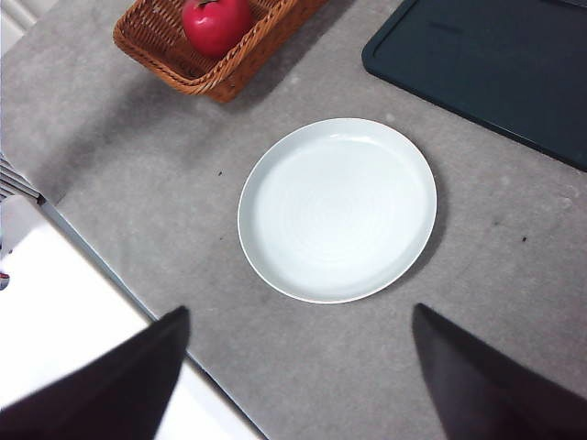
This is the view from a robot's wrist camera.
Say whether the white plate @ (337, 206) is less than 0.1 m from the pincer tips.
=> no
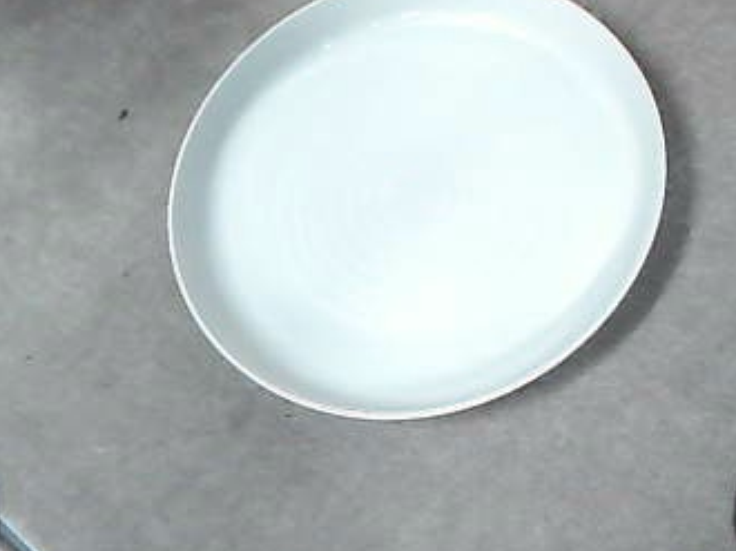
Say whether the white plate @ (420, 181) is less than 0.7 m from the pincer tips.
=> yes
